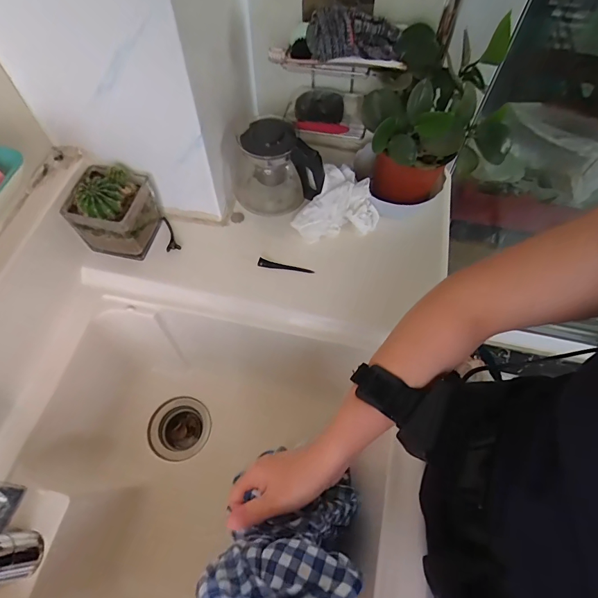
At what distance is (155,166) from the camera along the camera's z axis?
1.940 ft

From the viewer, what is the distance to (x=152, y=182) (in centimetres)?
60.2

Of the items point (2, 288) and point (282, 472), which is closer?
point (282, 472)

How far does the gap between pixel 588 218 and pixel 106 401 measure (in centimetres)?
67.8

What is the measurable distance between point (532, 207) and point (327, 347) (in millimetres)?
906

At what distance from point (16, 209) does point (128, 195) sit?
14.3 centimetres

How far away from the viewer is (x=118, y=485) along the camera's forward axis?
2.078 ft

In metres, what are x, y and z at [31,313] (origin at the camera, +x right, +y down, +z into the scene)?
(-0.373, 0.021, 0.552)

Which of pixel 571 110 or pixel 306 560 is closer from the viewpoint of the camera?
pixel 306 560

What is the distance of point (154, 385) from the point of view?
71.2 centimetres

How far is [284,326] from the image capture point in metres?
0.582

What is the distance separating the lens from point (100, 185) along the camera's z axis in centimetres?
53.4

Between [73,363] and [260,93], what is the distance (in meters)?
0.538

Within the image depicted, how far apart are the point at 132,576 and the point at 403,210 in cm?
68.7

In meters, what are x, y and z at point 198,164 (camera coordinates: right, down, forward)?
(-0.145, -0.193, 0.567)

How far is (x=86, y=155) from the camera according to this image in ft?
1.919

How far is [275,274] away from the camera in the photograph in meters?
0.610

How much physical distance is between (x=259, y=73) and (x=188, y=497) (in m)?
0.722

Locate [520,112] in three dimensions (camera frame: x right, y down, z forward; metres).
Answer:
(0.682, -0.573, 1.217)

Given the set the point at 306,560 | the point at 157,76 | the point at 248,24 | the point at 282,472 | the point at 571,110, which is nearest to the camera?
the point at 306,560

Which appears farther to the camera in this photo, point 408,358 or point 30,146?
point 30,146

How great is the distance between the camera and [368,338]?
1.876ft

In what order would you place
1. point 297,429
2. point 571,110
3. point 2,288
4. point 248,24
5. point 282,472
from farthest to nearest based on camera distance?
1. point 571,110
2. point 297,429
3. point 248,24
4. point 2,288
5. point 282,472
